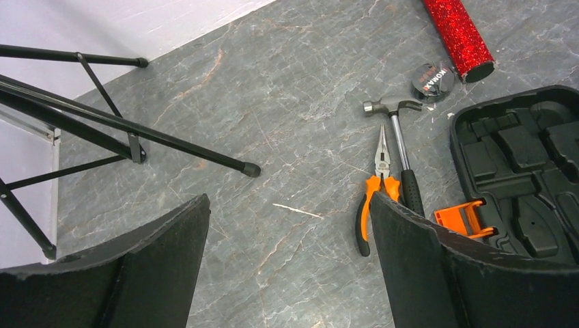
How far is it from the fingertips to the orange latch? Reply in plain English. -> The orange latch lies roughly 24.9 cm from the fingertips.
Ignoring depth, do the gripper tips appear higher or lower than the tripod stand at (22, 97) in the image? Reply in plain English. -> The gripper tips are lower in the image.
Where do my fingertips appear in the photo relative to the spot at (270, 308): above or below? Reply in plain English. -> The fingertips appear above the spot at (270, 308) in the photo.
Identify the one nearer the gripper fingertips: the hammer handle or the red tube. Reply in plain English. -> Between the hammer handle and the red tube, the end effector is closest to the hammer handle.
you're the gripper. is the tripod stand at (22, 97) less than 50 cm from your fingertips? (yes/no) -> yes
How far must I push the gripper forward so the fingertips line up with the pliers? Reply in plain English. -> The approach depth from the fingertips to the pliers is about 12.6 cm.
